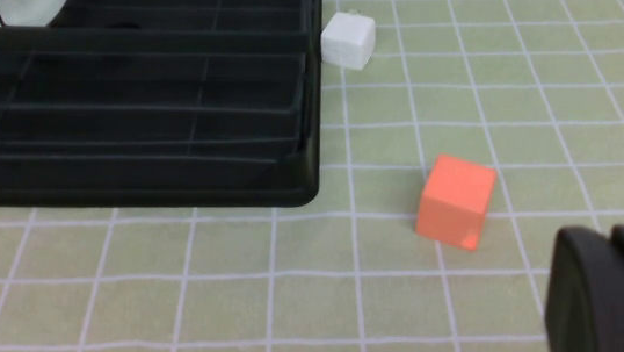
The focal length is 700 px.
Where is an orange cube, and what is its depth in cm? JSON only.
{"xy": [457, 201], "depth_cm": 42.0}
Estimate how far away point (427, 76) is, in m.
0.564
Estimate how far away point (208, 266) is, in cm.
42.0
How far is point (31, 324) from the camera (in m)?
0.387
